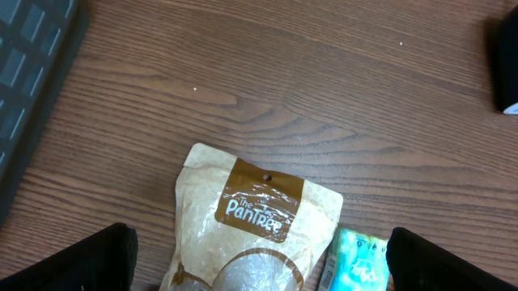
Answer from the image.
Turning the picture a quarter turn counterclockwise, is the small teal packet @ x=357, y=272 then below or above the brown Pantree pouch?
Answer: above
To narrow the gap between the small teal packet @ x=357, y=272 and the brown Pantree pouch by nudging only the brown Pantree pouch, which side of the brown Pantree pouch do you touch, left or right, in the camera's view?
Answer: left
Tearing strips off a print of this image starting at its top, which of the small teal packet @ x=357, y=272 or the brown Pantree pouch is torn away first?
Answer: the brown Pantree pouch
